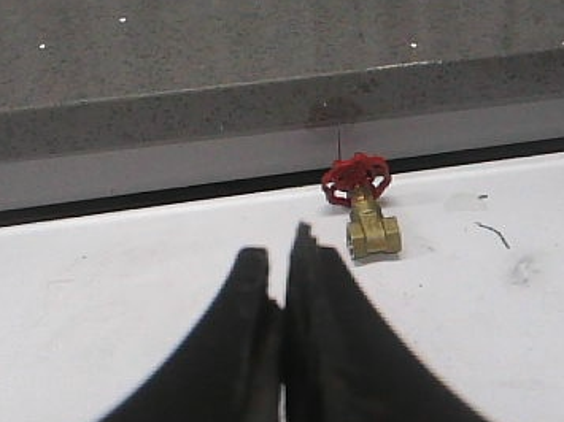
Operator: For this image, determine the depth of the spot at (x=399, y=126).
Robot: 0.598 m
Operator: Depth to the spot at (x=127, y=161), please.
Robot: 0.588 m
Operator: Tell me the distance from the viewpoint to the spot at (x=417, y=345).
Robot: 0.469 m
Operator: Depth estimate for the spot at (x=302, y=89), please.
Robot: 0.566 m
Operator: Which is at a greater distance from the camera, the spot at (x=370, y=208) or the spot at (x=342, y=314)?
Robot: the spot at (x=370, y=208)
